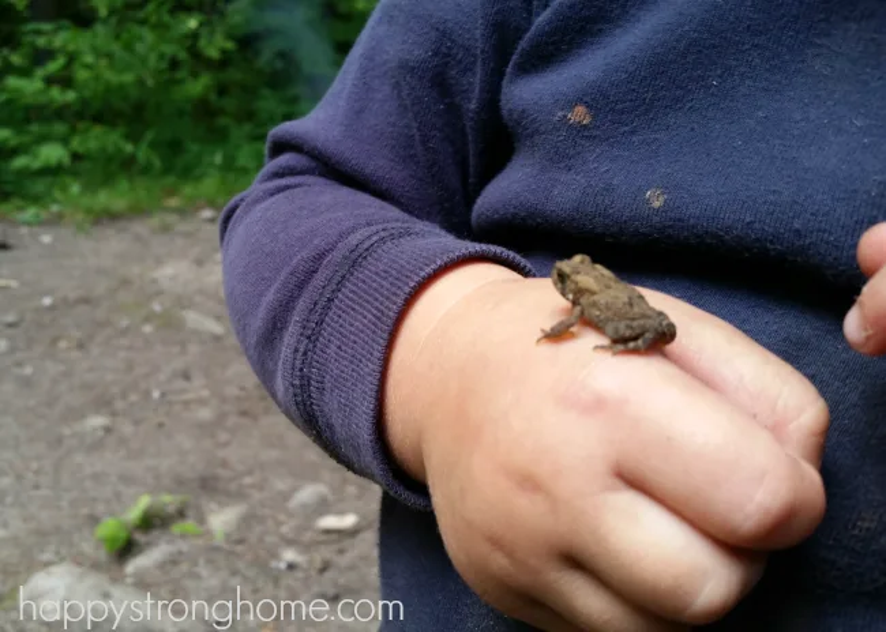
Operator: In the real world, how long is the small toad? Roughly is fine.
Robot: 1 in.
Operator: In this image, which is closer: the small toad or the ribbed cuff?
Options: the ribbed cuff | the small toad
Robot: the small toad
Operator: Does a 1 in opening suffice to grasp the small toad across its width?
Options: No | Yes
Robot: Yes
